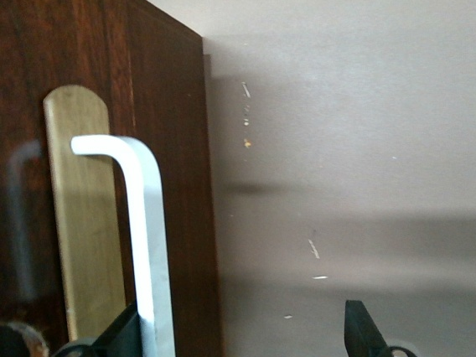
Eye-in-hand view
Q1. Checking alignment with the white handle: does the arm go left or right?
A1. Left.

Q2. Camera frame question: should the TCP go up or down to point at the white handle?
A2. Up.

